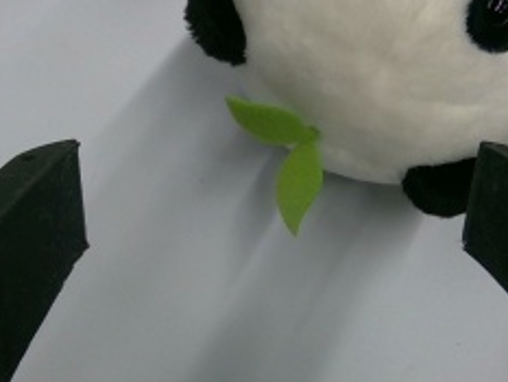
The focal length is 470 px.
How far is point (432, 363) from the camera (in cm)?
18.7
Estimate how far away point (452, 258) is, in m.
0.206
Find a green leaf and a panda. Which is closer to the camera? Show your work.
Green leaf: at (299, 184), depth ≈ 16.9 cm
Panda: at (389, 7), depth ≈ 14.1 cm
Comparison: 14.1 < 16.9
Closer: panda
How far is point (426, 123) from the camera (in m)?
0.153
